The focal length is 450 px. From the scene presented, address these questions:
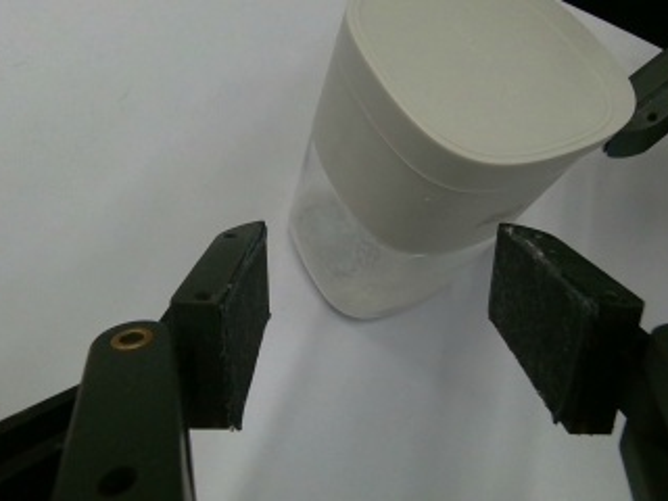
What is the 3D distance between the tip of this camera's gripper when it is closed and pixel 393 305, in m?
0.093

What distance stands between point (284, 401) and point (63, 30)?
0.762 ft

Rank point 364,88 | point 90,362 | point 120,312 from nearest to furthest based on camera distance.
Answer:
point 90,362
point 364,88
point 120,312

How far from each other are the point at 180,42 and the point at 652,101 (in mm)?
237

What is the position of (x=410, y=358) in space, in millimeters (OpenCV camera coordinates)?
(34, 48, 203)

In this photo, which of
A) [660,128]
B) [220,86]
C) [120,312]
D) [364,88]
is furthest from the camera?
[220,86]

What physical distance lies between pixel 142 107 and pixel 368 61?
158mm

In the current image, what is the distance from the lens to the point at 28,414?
64 millimetres

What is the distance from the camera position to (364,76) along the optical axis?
125 mm

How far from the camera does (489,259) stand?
0.239m

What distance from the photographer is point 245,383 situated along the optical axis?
0.276ft

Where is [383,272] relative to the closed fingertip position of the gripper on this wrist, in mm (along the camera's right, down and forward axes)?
(9, 7, 67)

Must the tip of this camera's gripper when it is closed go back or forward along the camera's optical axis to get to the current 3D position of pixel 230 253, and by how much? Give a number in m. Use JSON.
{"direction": "back", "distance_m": 0.021}

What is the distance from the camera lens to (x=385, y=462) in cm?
18.0

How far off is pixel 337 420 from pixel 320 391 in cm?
1.3

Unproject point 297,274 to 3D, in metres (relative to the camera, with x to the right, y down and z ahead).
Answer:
(-0.017, 0.011, 0.210)

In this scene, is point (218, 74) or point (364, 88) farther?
point (218, 74)

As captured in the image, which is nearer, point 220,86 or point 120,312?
point 120,312

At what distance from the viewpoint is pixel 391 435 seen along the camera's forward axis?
0.609 feet

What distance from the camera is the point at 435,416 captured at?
19.3cm

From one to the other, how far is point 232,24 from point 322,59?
6.0 centimetres

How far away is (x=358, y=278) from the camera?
0.188 meters

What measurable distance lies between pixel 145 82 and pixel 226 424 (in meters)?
0.222

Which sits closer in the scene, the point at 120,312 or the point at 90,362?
the point at 90,362

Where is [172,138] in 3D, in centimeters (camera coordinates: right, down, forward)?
(-8.2, -5.7, 23.0)

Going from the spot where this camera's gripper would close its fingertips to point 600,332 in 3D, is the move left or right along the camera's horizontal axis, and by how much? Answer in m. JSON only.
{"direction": "right", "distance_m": 0.031}

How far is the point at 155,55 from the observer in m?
0.254
